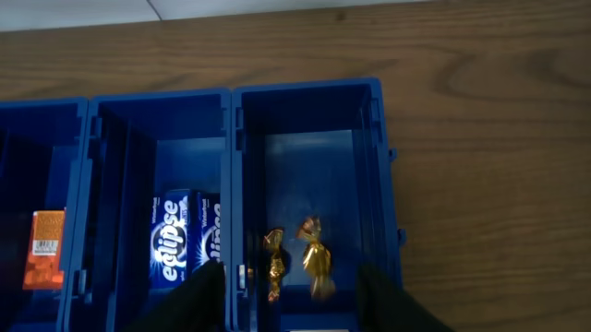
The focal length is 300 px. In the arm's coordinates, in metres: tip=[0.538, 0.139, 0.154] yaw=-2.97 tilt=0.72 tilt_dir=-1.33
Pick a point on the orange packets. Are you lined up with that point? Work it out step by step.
Orange packets: at (46, 248)
Going straight down, the gripper lands at: (304, 247)
Gap right in the image ~ -0.212 m
Gap up in the image ~ -0.008 m
Image right, in the arm's axes = (cos(yaw), sin(yaw)) = (cos(-2.97), sin(-2.97)) = (-0.985, -0.171)
Image up, in the arm's axes = (-sin(yaw), cos(yaw)) = (0.171, -0.985)
Move = gap right * image right + gap up * image up = -0.212 * (-0.985, -0.171) + (-0.008) * (0.171, -0.985) = (0.207, 0.044) m
Target = tip + move = (0.538, 0.139) + (0.207, 0.044) = (0.745, 0.183) m
Length of the move = sqrt(0.207**2 + 0.044**2) = 0.212 m
Lined up (within 0.02 m)? 0.212 >= 0.02, so no
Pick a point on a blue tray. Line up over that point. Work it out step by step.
Blue tray: at (231, 97)
Going straight down, the gripper lands at: (304, 247)
Gap right in the image ~ -0.050 m
Gap up in the image ~ 0.099 m
Image right, in the arm's axes = (cos(yaw), sin(yaw)) = (cos(-2.97), sin(-2.97)) = (-0.985, -0.171)
Image up, in the arm's axes = (-sin(yaw), cos(yaw)) = (0.171, -0.985)
Move = gap right * image right + gap up * image up = -0.050 * (-0.985, -0.171) + 0.099 * (0.171, -0.985) = (0.066, -0.089) m
Target = tip + move = (0.538, 0.139) + (0.066, -0.089) = (0.604, 0.050) m
Length of the move = sqrt(0.066**2 + (-0.089)**2) = 0.111 m
Lined up to begin with (within 0.02 m)? 0.111 >= 0.02, so no
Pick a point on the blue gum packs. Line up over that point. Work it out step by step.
Blue gum packs: at (171, 241)
Going straight down, the gripper lands at: (304, 247)
Gap right in the image ~ -0.103 m
Gap up in the image ~ 0.002 m
Image right, in the arm's axes = (cos(yaw), sin(yaw)) = (cos(-2.97), sin(-2.97)) = (-0.985, -0.171)
Image up, in the arm's axes = (-sin(yaw), cos(yaw)) = (0.171, -0.985)
Move = gap right * image right + gap up * image up = -0.103 * (-0.985, -0.171) + 0.002 * (0.171, -0.985) = (0.102, 0.016) m
Target = tip + move = (0.538, 0.139) + (0.102, 0.016) = (0.640, 0.155) m
Length of the move = sqrt(0.102**2 + 0.016**2) = 0.103 m
Lined up to begin with (within 0.02 m)? 0.103 >= 0.02, so no
